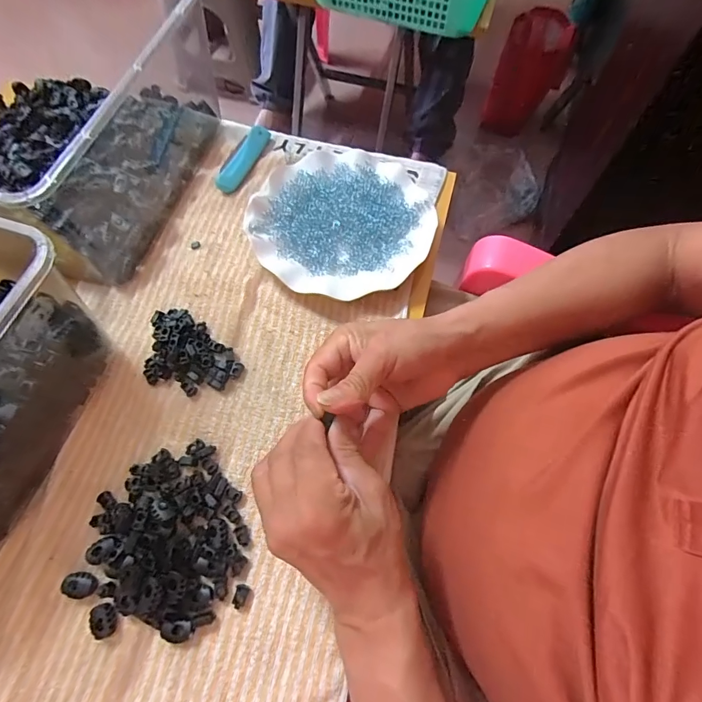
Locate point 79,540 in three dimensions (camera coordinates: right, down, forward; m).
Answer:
(-0.208, 0.146, 0.316)

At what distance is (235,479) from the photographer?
13.29 inches

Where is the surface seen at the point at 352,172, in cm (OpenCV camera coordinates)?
(0.2, -19.2, 44.6)

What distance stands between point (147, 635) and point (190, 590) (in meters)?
0.040

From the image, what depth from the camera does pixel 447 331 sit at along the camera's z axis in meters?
0.308

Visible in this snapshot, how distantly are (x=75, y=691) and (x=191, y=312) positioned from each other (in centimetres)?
29.7

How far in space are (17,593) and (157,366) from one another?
0.190 metres

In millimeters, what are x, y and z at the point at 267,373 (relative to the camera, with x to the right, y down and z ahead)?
(-76, 20, 372)

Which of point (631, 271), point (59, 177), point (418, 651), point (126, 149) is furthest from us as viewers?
point (126, 149)

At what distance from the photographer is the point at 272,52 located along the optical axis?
99.1 cm

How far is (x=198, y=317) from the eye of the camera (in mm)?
398

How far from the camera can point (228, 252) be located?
0.431 meters

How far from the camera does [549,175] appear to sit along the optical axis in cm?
104.3

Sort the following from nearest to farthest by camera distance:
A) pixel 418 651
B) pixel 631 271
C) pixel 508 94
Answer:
pixel 418 651
pixel 631 271
pixel 508 94

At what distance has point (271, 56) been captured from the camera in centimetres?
100.2

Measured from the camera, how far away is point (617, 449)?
0.832 ft

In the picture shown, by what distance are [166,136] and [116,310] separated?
0.215 meters

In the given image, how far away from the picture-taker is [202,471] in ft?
1.107

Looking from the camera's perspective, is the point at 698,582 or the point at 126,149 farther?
the point at 126,149

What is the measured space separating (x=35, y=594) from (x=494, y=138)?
1.399 metres

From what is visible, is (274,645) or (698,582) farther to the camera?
(274,645)

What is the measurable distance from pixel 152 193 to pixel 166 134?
0.285 feet

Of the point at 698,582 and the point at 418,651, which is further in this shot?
the point at 418,651
